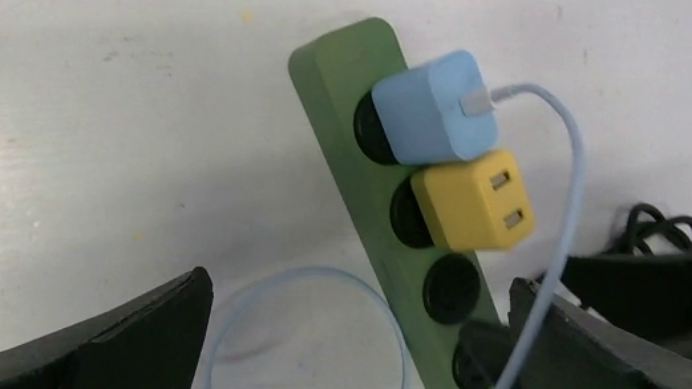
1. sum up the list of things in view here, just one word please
electronics
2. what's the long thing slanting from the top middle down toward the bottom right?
it's a green power strip with round black sockets.
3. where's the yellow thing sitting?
it's on the green power strip, right next to the blue charger.
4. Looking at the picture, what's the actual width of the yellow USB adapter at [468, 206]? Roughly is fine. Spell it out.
Five centimetres.
